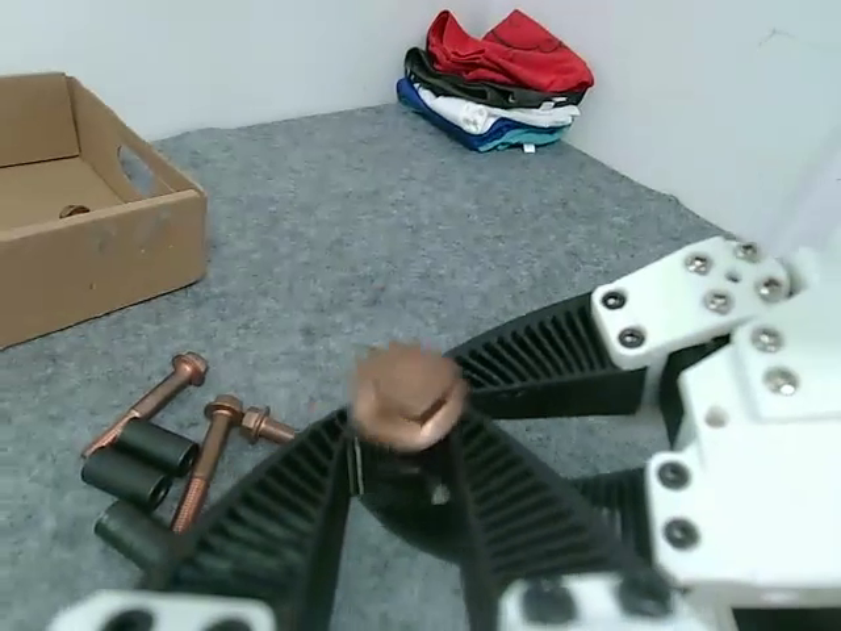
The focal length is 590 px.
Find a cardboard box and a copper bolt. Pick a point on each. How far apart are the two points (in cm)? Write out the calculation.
Cardboard box: pixel (76, 268), depth: about 31.2 cm
Copper bolt: pixel (224, 410), depth: about 30.4 cm
Difference in the image plane: about 10.8 cm
Depth difference = 31.2 - 30.4 = 0.8 cm
Total distance = sqrt(difference in the image plane^2 + depth difference^2) = sqrt(10.8^2 + 0.8^2) = 10.8 cm
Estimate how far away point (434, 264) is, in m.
0.47
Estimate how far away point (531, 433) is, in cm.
35.9
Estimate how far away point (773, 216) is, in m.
0.61
